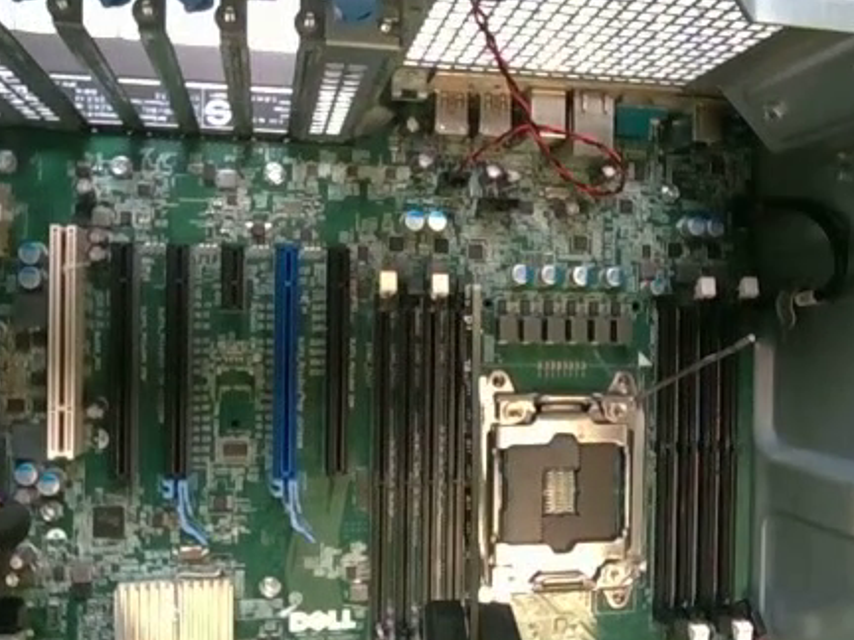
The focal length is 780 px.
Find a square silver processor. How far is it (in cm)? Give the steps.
Location: (568, 451)
Endpoints: (562, 396), (562, 589)
Size in pixels = 589 - 396 = 193 px
Physical size ≈ 8.1 cm
Distance = focal length · physical size / size in pixels = 780 · 8.1 / 193 = 32.7 cm
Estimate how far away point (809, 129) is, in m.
0.27
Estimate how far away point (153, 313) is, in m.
0.30
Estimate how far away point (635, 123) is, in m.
0.33
